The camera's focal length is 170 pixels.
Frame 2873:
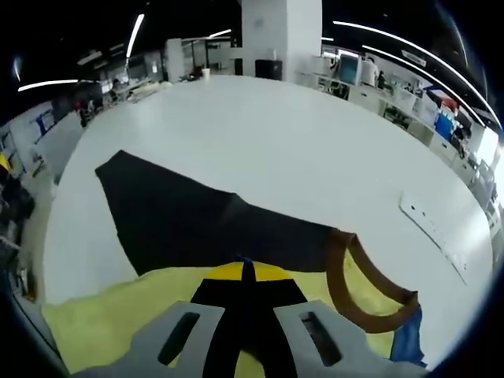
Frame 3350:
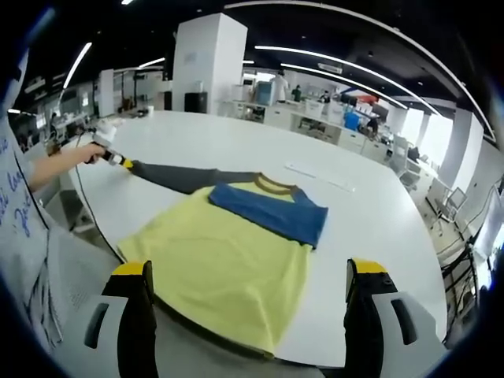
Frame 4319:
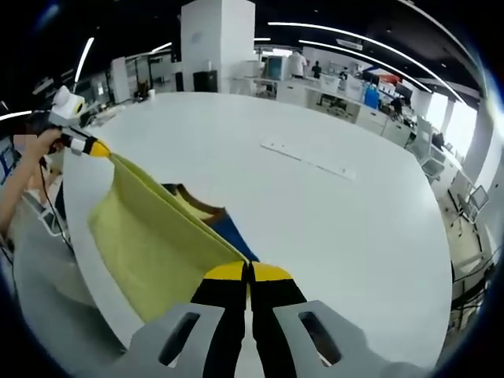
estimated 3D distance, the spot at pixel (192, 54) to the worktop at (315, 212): 3332 mm
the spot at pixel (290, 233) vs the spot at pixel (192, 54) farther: the spot at pixel (192, 54)
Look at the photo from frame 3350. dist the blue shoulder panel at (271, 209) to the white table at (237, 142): 488 mm
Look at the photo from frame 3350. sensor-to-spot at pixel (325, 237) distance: 357 mm
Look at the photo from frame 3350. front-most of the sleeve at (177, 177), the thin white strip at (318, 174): the sleeve
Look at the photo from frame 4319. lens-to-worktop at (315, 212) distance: 313 mm
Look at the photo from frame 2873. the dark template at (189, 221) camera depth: 179 mm
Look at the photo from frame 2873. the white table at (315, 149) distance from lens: 286 mm
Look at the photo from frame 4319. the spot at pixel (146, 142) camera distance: 531 mm
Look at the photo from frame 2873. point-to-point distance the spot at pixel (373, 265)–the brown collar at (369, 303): 44 mm
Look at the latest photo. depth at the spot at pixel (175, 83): 2836 mm
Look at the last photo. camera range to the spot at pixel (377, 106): 1507 mm
